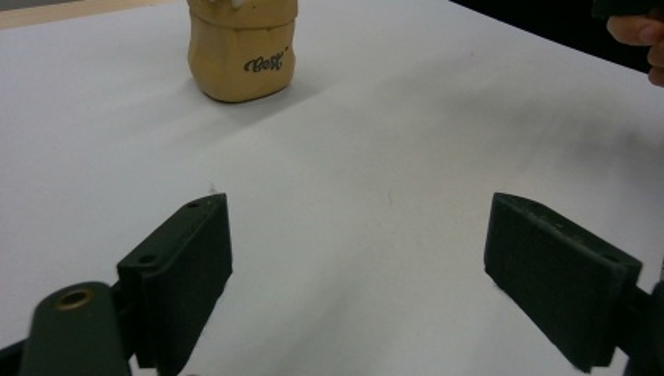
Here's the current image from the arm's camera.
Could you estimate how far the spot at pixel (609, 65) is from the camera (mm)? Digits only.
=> 469
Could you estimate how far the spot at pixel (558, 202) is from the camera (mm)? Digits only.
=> 247
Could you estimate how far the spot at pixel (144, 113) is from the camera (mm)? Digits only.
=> 247
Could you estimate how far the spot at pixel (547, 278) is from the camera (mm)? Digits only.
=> 78
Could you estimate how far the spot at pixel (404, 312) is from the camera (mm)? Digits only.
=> 171
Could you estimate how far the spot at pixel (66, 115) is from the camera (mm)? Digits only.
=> 234
